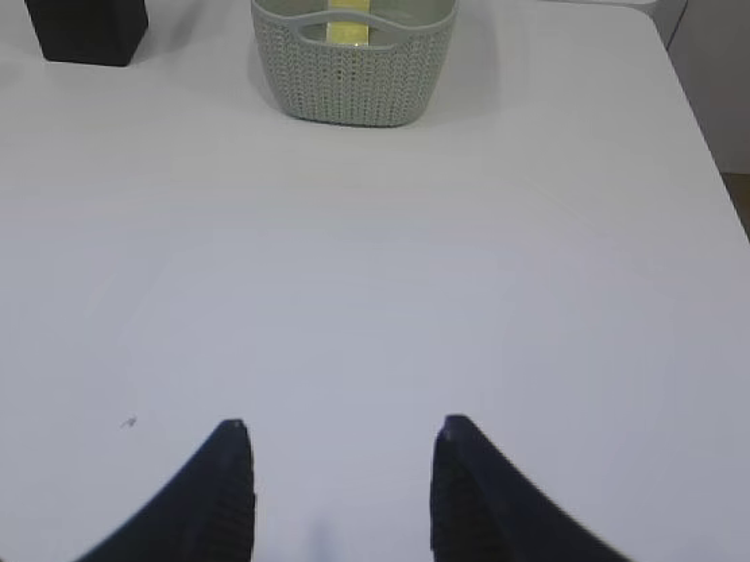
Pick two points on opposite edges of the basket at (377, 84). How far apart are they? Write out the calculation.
True size ≈ 13.5 cm
Edge pixels: (263, 63), (443, 63)
Size in the image = 443 − 263 = 180 px
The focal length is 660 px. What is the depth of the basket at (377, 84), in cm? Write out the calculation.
Distance = focal length × true size ÷ size in the image = 660 × 13.5 ÷ 180 = 49.5 cm
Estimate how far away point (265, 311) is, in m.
0.413
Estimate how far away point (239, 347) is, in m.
0.397
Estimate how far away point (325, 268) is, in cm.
43.7
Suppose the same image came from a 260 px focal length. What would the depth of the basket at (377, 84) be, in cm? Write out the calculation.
Distance = focal length × true size ÷ size in the image = 260 × 13.5 ÷ 180 = 19.5 cm
